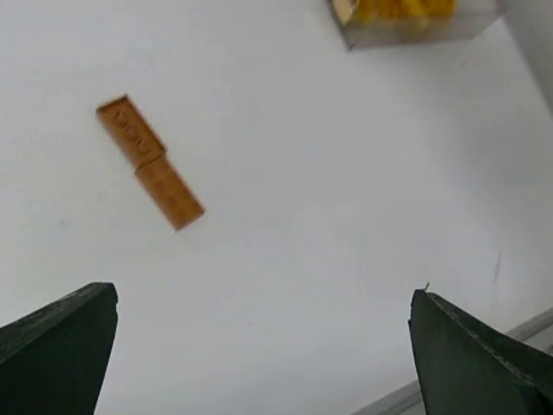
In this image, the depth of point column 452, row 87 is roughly 70 centimetres.
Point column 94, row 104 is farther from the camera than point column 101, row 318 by 35 centimetres.
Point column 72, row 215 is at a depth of 45 centimetres.
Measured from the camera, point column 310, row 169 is 56 centimetres away.
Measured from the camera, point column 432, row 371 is 12 centimetres away.
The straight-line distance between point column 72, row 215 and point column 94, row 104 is 11 centimetres.
